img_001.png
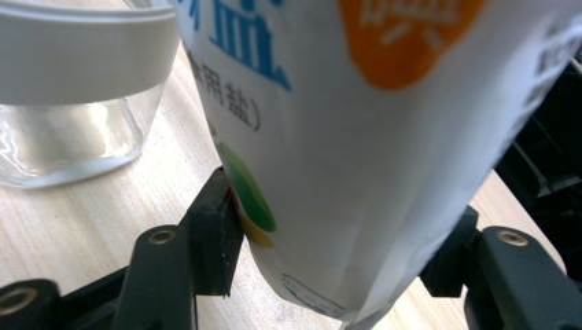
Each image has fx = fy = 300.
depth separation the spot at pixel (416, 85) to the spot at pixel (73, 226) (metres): 0.102
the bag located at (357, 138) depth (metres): 0.044
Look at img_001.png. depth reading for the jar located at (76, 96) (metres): 0.095
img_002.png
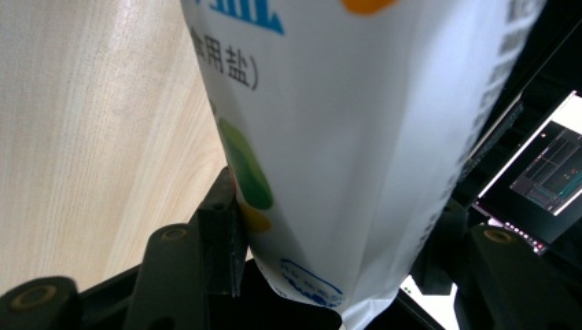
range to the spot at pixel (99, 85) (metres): 0.170
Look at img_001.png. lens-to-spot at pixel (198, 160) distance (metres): 0.190
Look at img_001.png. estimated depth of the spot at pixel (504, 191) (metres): 0.440
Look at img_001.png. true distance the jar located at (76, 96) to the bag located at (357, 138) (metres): 0.095
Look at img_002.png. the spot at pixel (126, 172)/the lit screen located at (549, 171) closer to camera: spot at pixel (126, 172)
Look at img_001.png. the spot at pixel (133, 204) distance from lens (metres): 0.158
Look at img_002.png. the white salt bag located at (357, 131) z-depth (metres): 0.050
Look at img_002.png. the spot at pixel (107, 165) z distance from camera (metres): 0.205
